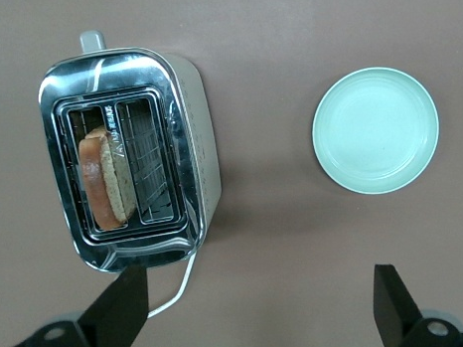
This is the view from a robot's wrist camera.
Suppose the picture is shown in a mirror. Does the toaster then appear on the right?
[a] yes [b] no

a

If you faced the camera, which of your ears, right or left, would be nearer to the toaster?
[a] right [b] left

a

